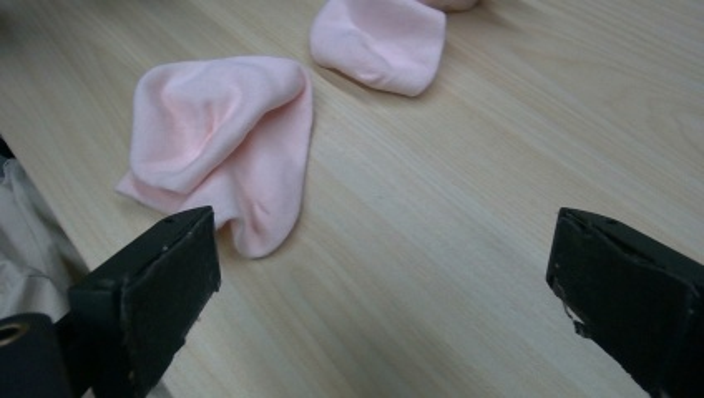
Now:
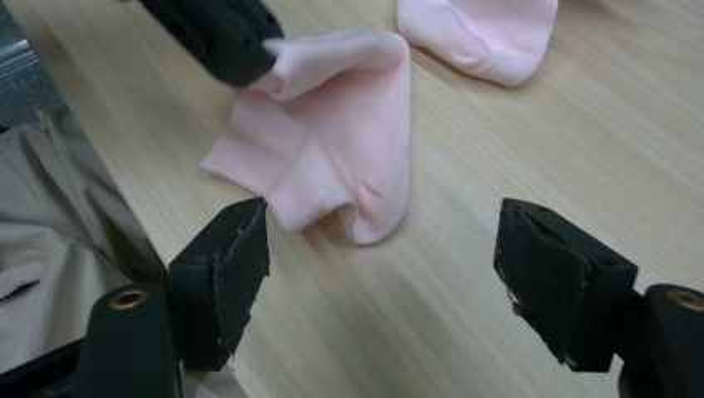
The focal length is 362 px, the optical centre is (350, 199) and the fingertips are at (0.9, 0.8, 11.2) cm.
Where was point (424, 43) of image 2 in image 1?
[333, 65]
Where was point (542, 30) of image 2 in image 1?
[435, 44]
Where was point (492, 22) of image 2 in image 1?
[394, 41]
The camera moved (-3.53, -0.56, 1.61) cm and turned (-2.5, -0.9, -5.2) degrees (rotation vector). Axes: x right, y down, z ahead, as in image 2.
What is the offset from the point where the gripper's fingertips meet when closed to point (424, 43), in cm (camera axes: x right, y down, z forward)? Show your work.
Match in image 1: (333, 65)
Lens distortion: small
With the camera's turn undone = (333, 65) rotated by (2.5, 0.9, 5.2) degrees = (352, 46)
Disparity in x = 352 - 424 = -72 px
Pixels from centre = 352 - 350 = 2 px
Depth = (focal length * move right - pixels from centre * move ahead) / disparity = (362 * (-3.53) - 2 * 1.61) / (-72) = (-1277.86 - 3.22) / (-72) = -1281.08 / (-72) = 17.8 cm
Right of the camera = (x - centre x) * depth / focal length = (424 - 350) * 17.8 / 362 = 3.6 cm
Down from the camera = (y - centre y) * depth / focal length = (43 - 199) * 17.8 / 362 = -7.7 cm
Offset = (right, down, depth) - fingertips = (3.6, -7.7, 17.8) - (0.9, 0.8, 11.2) = (2.7, -8.5, 6.6) cm
Is that point where the fingertips would close? no
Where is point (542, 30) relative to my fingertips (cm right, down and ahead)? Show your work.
Match in image 1: (435, 44)
Lens distortion: small
With the camera's turn undone = (435, 44) rotated by (2.5, 0.9, 5.2) degrees = (458, 33)
Disparity in x = 458 - 542 = -84 px
Pixels from centre = 458 - 350 = 108 px
Depth = (focal length * move right - pixels from centre * move ahead) / disparity = (362 * (-3.53) - 108 * 1.61) / (-84) = (-1277.86 - 173.88) / (-84) = -1451.74 / (-84) = 17.3 cm
Right of the camera ≈ 9.3 cm
Down from the camera ≈ -8.2 cm
Offset = (right, down, depth) - fingertips = (9.3, -8.2, 17.3) - (0.9, 0.8, 11.2) = (8.4, -9.0, 6.1) cm
Is that point where the fingertips would close? no
